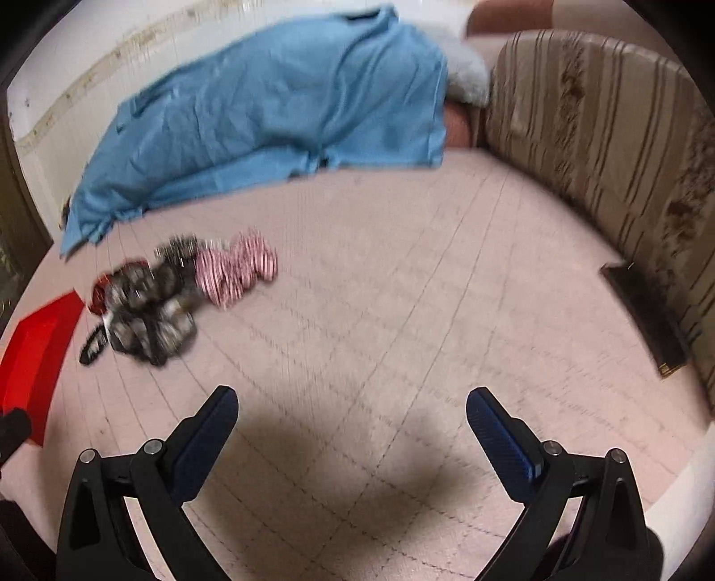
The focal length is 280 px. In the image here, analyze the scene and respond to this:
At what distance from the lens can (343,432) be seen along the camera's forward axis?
0.528 feet

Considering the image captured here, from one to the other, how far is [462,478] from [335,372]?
114 mm

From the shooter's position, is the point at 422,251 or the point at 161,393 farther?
the point at 422,251

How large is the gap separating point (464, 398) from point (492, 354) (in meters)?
0.044

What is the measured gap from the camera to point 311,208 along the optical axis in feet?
1.175

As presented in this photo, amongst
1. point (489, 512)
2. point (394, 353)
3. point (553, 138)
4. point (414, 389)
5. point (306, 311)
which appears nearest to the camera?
point (489, 512)

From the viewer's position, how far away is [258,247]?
26.3 cm

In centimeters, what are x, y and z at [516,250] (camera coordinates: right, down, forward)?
(18.6, -6.6, 26.7)

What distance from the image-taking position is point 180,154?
1.350 ft

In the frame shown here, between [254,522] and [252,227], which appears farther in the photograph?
[252,227]

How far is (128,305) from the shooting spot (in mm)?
181

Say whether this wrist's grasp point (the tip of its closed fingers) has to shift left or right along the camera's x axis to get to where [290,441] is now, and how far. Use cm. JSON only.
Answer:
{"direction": "left", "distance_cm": 4.1}

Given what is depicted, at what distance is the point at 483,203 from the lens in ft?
1.116

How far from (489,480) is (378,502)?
0.069 metres

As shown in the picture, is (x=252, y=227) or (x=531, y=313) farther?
(x=252, y=227)

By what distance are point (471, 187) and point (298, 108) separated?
340 millimetres

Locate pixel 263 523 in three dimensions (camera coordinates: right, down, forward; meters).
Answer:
(-0.054, 0.129, 0.120)

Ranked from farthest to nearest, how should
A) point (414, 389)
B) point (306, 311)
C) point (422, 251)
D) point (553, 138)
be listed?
1. point (553, 138)
2. point (422, 251)
3. point (306, 311)
4. point (414, 389)

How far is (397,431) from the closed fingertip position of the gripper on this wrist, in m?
0.057

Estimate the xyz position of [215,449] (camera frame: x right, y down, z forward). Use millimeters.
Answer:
(-49, 50, 79)

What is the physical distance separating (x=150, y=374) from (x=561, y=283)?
41.7cm

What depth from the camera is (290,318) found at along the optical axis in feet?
0.759

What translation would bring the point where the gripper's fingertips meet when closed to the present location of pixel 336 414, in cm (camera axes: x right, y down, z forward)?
(-1.2, 3.3, 4.1)

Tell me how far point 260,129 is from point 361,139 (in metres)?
0.198

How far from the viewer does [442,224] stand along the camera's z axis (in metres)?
0.306

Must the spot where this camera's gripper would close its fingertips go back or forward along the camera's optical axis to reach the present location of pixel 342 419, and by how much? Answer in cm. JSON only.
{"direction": "forward", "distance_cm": 3.8}

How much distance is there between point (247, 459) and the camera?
0.491ft
